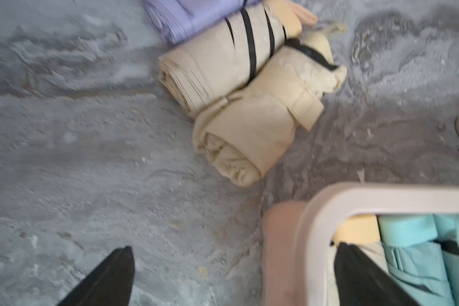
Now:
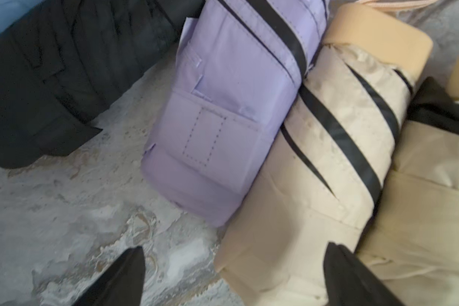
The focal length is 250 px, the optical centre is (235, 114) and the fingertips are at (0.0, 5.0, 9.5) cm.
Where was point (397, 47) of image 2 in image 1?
[287, 18]
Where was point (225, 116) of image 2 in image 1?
out of view
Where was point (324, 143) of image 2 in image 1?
[240, 26]
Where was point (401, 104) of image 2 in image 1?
[279, 40]
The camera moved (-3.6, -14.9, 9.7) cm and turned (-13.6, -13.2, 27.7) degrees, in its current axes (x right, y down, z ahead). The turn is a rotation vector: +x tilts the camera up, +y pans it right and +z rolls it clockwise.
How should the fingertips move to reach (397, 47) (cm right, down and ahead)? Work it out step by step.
Match in image 1: (287, 18)
Lens distortion: small
Corrected for the turn = (287, 18) rotated by (13.6, 13.2, -27.7) degrees = (282, -97)
Parallax in y = -97 − 47 = -144 px
Pixels from centre = -97 − 114 = -211 px
Depth = (focal length × move down − pixels from centre × move ahead) / parallax = (250 × (-14.9) − (-211) × 9.7) / (-144) = (-3725 − (-2046.7)) / (-144) = -1678.3 / (-144) = 11.7 cm
Right of the camera ≈ 7.7 cm
Down from the camera ≈ -2.9 cm
From the fingertips = (right, down, depth) − fingertips = (7.7, -2.9, 11.7) − (0.0, 5.0, 9.5) = (7.7, -7.9, 2.2) cm
Between the fingers? no
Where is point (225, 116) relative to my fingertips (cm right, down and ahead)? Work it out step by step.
Match in image 1: out of view, so can't triangulate
Estimated depth ≈ 11.9 cm
Right of the camera = (x − centre x) × depth / focal length = (225 − 235) × 11.9 / 250 = -0.5 cm
Down from the camera = (y − centre y) × depth / focal length = (116 − 114) × 11.9 / 250 = 0.1 cm
From the fingertips = (right, down, depth) − fingertips = (-0.5, 0.1, 11.9) − (0.0, 5.0, 9.5) = (-0.5, -4.9, 2.4) cm
Between the fingers? no
